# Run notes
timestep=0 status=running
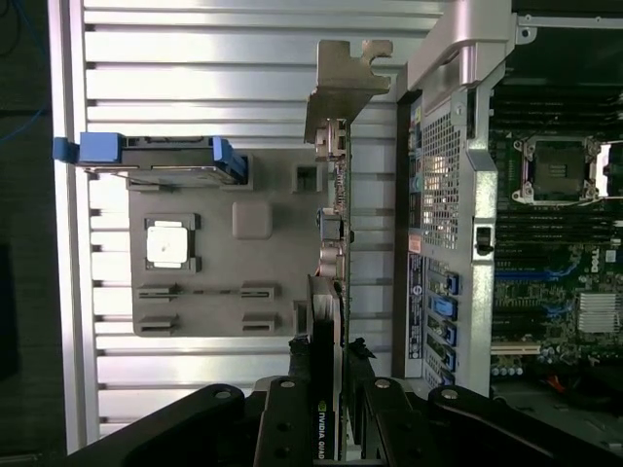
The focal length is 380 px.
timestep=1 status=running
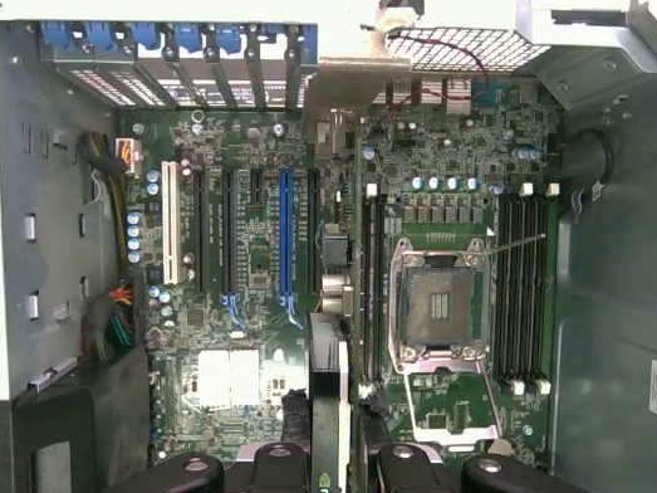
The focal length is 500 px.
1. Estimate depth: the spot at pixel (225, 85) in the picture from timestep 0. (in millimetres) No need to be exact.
The camera is 421 mm from the spot at pixel (225, 85) in the picture from timestep 0.
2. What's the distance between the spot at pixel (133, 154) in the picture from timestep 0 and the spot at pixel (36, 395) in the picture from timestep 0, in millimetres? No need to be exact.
Just about 1428 mm.
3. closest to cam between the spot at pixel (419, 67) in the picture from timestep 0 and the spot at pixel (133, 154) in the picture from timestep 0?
Pretty sure it's the spot at pixel (133, 154) in the picture from timestep 0.
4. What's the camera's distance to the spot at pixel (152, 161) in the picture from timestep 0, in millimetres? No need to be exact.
It's 271 mm away.
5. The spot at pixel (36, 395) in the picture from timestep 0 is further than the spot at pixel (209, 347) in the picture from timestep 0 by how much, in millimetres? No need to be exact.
By about 850 mm.
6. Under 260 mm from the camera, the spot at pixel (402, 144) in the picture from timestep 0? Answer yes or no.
No.
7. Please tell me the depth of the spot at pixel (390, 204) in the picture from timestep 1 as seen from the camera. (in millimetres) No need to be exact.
It's 368 mm away.
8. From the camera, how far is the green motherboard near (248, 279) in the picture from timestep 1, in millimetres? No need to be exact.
I'd say 361 mm.
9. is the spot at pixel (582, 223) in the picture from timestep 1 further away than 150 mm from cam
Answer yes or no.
Yes.
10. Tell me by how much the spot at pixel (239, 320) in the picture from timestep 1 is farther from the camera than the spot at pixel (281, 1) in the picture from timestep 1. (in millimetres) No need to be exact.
About 152 mm further away.
